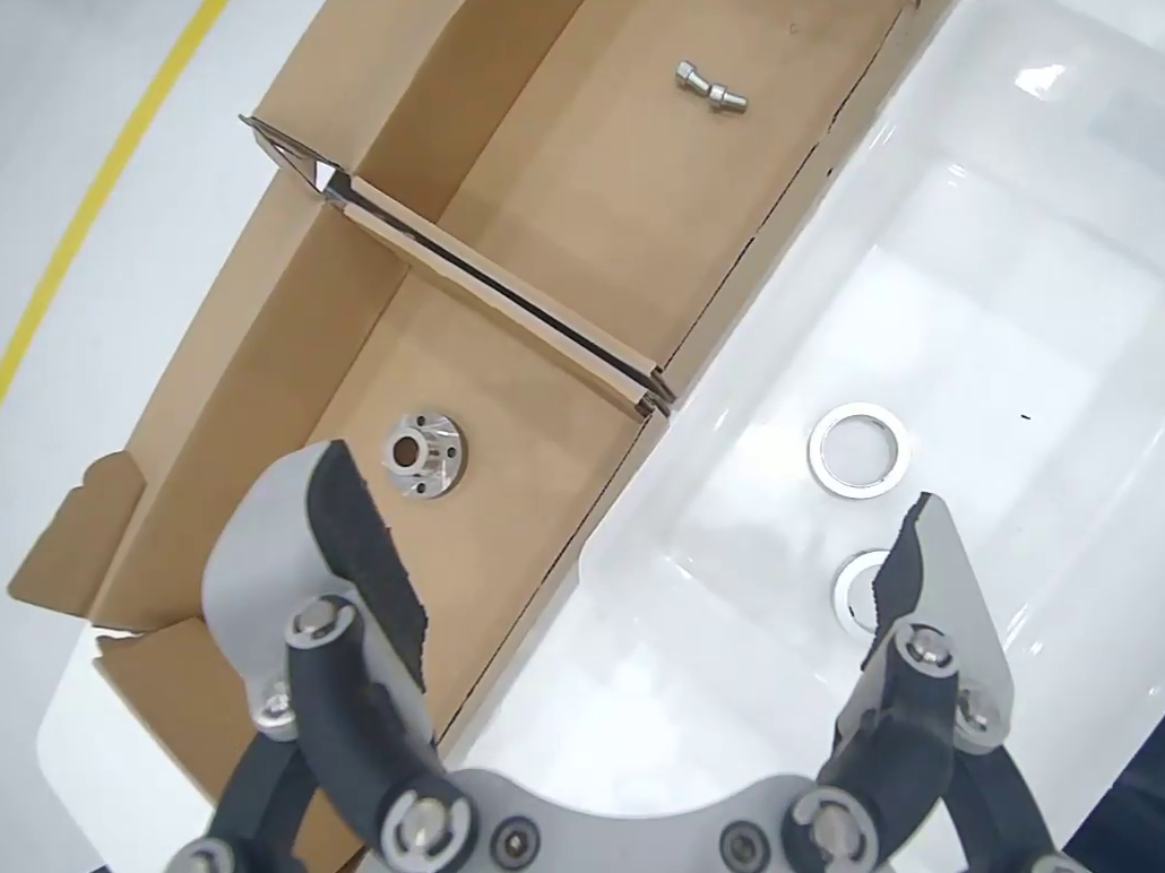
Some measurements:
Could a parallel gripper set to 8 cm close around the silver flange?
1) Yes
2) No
1) Yes
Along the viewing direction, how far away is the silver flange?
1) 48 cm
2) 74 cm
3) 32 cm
3) 32 cm
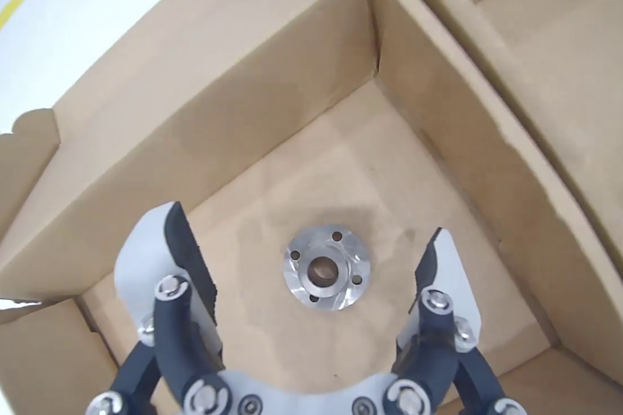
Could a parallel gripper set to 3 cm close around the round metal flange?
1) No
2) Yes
1) No
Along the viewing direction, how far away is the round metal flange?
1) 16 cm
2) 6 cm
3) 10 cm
1) 16 cm
